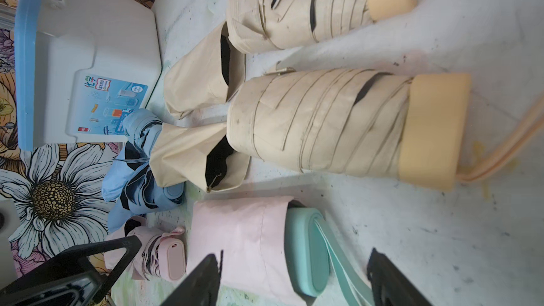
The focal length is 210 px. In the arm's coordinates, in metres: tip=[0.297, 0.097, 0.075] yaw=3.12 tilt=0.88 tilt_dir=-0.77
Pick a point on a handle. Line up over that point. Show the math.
Handle: pixel (306, 251)
Going straight down, the gripper lands at: (364, 227)
Gap right in the image ≈ -0.028 m
Gap up in the image ≈ -0.015 m
Image right, in the arm's axes = (cos(yaw), sin(yaw)) = (cos(3.12), sin(3.12)) = (-1.000, 0.022)
Image up, in the arm's axes = (-sin(yaw), cos(yaw)) = (-0.022, -1.000)
Move = gap right × image right + gap up × image up = -0.028 × (-1.000, 0.022) + (-0.015) × (-0.022, -1.000) = (0.028, 0.014) m
New position = tip + move = (0.297, 0.097) + (0.028, 0.014) = (0.325, 0.111) m
Length of the move = √(0.028² + 0.014²) = 0.031 m
Lined up to begin with (within 0.02 m)? 0.031 ≥ 0.02, so no
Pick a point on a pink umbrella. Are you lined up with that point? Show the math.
Pink umbrella: pixel (156, 251)
Going straight down, the gripper lands at: (364, 227)
Gap right in the image ≈ -0.290 m
Gap up in the image ≈ -0.077 m
Image right, in the arm's axes = (cos(yaw), sin(yaw)) = (cos(3.12), sin(3.12)) = (-1.000, 0.022)
Image up, in the arm's axes = (-sin(yaw), cos(yaw)) = (-0.022, -1.000)
Move = gap right × image right + gap up × image up = -0.290 × (-1.000, 0.022) + (-0.077) × (-0.022, -1.000) = (0.292, 0.071) m
New position = tip + move = (0.297, 0.097) + (0.292, 0.071) = (0.589, 0.168) m
Length of the move = √(0.292² + 0.071²) = 0.301 m
Lined up (within 0.02 m)? 0.301 ≥ 0.02, so no
